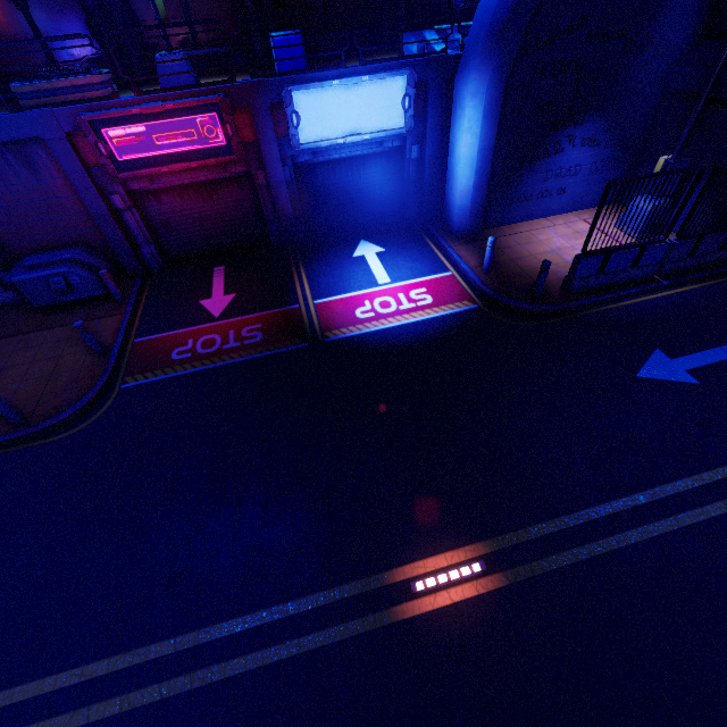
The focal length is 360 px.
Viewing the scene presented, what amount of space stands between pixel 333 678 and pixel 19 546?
5.95 metres

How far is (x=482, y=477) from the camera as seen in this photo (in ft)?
21.8

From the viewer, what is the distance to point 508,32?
8.67m

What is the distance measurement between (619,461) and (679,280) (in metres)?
6.51

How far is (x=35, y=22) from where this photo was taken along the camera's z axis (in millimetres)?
12188

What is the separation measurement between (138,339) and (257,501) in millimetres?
6494

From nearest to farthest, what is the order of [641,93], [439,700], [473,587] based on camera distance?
[439,700]
[473,587]
[641,93]

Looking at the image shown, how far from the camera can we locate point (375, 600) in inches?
215

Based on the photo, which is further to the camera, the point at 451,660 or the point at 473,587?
the point at 473,587

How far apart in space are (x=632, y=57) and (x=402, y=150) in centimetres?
665

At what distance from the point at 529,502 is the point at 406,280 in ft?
23.6

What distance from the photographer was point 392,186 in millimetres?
13336

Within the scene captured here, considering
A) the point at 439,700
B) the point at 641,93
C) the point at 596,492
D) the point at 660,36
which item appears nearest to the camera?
the point at 439,700

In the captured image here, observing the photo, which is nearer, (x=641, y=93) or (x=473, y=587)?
(x=473, y=587)

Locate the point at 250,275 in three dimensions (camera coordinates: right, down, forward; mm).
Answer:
(-3760, -2929, 12094)

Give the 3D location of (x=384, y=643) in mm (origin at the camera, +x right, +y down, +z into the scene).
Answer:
(294, 3924, 5094)

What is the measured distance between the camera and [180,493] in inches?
271

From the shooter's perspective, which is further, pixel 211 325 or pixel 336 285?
pixel 336 285

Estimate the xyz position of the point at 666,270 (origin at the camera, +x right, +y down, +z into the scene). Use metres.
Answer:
(8.24, -2.52, 9.90)

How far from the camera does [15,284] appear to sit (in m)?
10.3

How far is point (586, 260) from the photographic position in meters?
9.25

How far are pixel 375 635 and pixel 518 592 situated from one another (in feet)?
7.20

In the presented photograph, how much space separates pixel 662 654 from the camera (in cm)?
479
